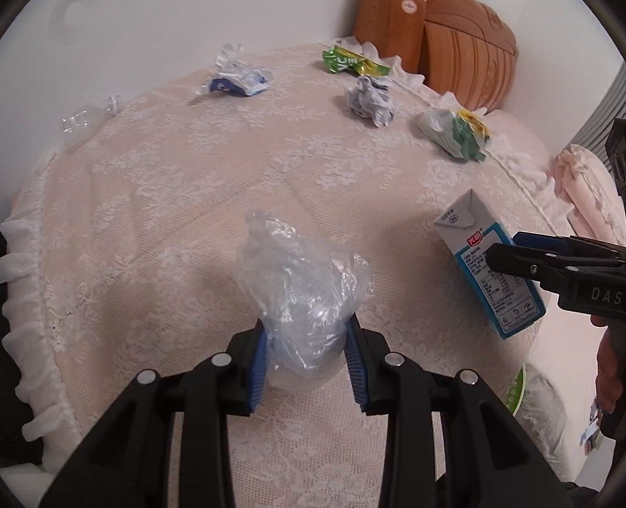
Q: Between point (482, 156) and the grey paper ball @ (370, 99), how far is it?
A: The vector from the grey paper ball @ (370, 99) to point (482, 156) has a length of 16.7 centimeters.
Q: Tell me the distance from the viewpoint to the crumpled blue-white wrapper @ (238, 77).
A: Looking through the camera, the crumpled blue-white wrapper @ (238, 77) is about 24.3 centimeters away.
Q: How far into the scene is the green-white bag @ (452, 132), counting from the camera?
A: The range from the camera to the green-white bag @ (452, 132) is 23.9 centimeters.
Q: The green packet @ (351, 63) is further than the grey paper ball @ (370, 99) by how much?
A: The distance from the camera to the green packet @ (351, 63) exceeds that to the grey paper ball @ (370, 99) by 7.3 centimeters.
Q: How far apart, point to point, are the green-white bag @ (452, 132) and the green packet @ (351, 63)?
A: The vector from the green-white bag @ (452, 132) to the green packet @ (351, 63) has a length of 20.4 centimeters.
